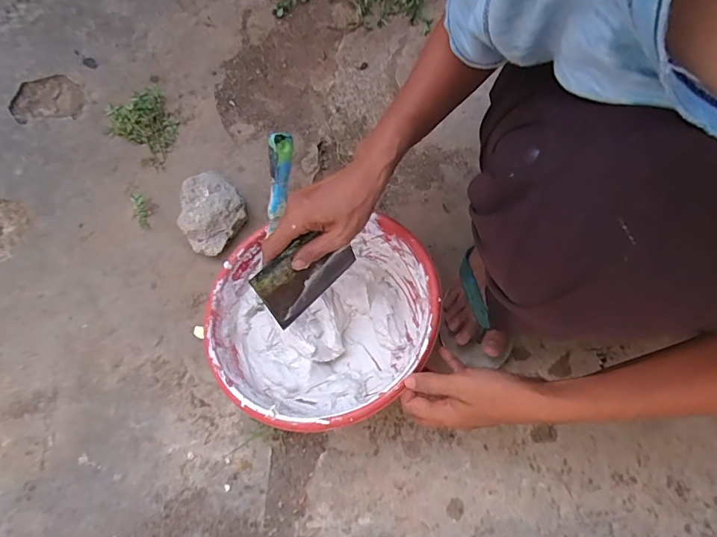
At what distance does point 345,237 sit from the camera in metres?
0.416

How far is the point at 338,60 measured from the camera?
0.735 metres

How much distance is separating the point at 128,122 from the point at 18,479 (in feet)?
1.673

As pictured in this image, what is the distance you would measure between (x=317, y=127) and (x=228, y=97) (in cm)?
16.1

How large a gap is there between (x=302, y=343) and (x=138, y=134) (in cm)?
44.0

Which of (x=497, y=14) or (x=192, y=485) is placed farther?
(x=192, y=485)

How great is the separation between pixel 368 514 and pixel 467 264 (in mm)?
324

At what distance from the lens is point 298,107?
70.7cm

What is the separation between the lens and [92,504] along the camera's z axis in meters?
0.516

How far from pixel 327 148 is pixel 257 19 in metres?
0.296

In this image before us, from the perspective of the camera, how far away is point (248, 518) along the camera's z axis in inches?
20.00

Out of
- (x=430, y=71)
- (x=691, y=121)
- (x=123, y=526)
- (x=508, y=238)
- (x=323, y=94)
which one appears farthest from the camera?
(x=323, y=94)

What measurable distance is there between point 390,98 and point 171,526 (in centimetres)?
65.5

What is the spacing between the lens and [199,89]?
72.1 cm

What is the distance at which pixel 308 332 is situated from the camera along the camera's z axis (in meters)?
0.524

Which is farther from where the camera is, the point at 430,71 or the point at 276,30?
the point at 276,30

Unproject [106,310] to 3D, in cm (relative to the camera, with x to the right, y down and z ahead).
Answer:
(-33.7, 5.6, 59.2)

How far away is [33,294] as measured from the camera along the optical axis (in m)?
0.603

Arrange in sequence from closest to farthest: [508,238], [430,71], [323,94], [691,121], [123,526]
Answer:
1. [691,121]
2. [508,238]
3. [430,71]
4. [123,526]
5. [323,94]

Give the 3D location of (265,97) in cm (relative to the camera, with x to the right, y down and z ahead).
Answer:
(-15.2, -27.9, 72.1)

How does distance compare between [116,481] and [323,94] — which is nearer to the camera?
[116,481]

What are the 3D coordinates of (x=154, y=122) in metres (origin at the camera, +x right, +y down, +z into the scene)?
(-0.320, -0.229, 0.693)

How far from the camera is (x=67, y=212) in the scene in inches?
25.20
